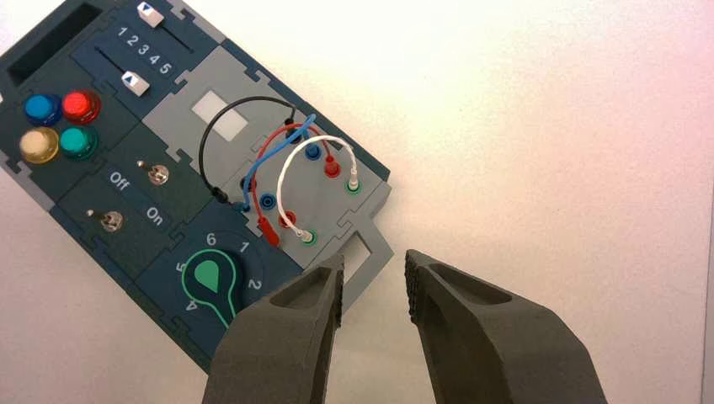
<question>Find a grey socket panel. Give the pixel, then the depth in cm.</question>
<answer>column 324, row 203, 29.9 cm</answer>
